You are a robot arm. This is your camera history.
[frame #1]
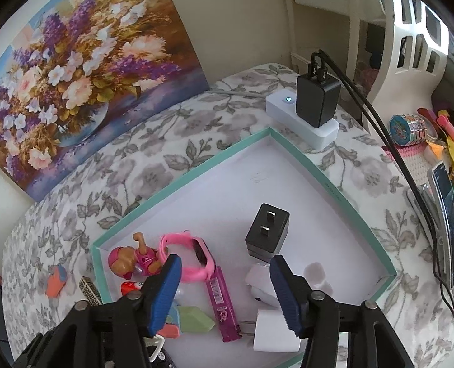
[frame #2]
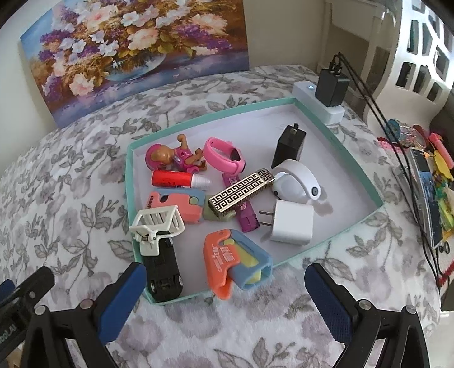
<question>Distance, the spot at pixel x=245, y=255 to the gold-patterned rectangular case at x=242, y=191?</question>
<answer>Approximately 7.2 centimeters.</answer>
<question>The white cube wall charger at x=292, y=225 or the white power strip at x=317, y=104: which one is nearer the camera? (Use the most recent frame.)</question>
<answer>Looks like the white cube wall charger.</answer>
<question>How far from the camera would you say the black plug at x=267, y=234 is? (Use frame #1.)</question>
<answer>14.5 centimeters, roughly.</answer>
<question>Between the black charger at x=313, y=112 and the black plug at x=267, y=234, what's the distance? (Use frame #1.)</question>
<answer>Around 16.4 centimeters, point to point.</answer>
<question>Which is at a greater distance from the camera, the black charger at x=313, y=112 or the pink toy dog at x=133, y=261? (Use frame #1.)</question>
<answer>The farther one is the black charger.</answer>
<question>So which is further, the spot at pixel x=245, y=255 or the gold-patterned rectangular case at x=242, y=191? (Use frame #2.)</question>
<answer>I'd go with the gold-patterned rectangular case at x=242, y=191.</answer>
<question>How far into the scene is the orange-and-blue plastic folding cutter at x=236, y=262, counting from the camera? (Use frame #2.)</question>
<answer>Approximately 14.6 centimeters.</answer>
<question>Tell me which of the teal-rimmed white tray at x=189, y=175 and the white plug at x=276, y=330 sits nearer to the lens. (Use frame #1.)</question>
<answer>The white plug sits closer.</answer>
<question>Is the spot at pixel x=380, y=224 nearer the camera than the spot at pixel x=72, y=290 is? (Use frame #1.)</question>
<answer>yep</answer>
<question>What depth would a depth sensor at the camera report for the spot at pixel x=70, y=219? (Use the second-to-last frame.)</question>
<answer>The camera is 28.4 centimeters from the spot at pixel x=70, y=219.</answer>
